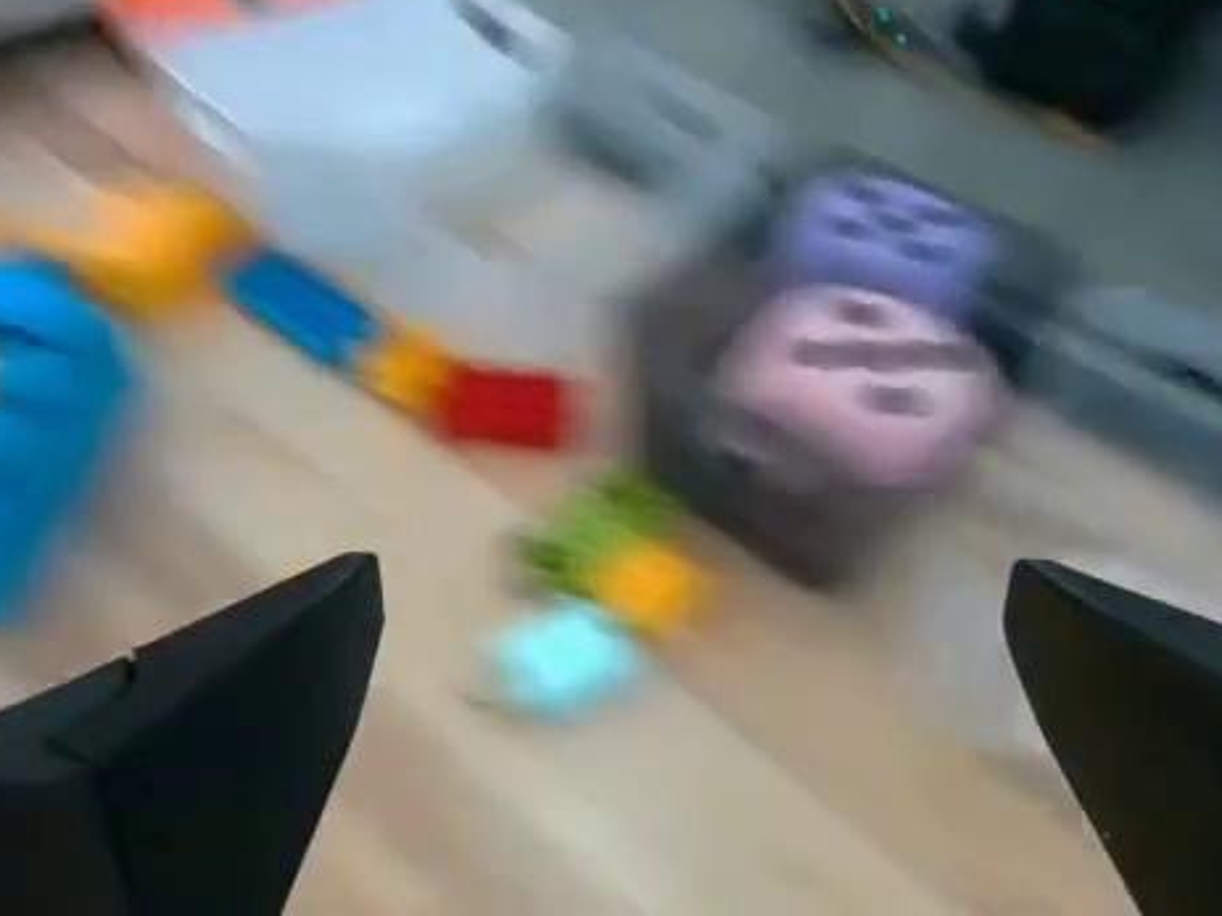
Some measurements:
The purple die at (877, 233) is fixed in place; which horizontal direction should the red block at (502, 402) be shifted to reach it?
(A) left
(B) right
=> B
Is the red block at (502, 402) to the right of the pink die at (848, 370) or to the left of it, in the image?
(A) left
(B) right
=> A
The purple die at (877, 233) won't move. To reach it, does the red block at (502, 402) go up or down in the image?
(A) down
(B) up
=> B
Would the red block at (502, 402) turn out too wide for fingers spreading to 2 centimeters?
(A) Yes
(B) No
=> A
